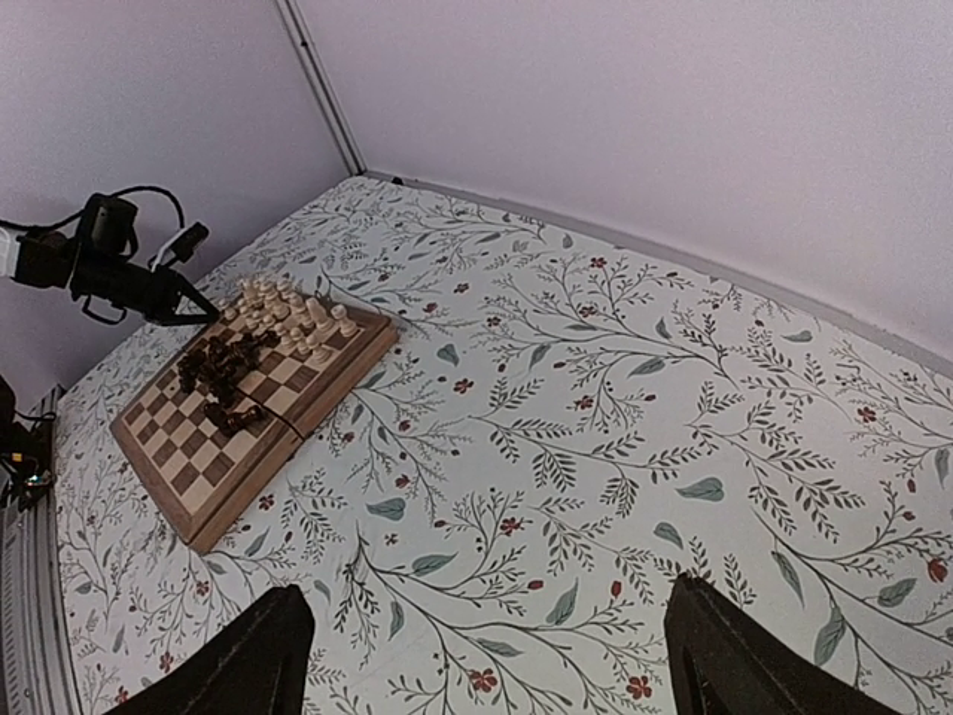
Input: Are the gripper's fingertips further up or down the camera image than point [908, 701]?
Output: up
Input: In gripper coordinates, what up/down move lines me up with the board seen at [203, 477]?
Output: 189 millimetres down
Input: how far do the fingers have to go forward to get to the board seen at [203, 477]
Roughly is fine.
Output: 262 millimetres
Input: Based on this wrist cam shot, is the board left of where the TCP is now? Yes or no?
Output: yes
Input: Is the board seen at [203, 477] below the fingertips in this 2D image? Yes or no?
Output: no
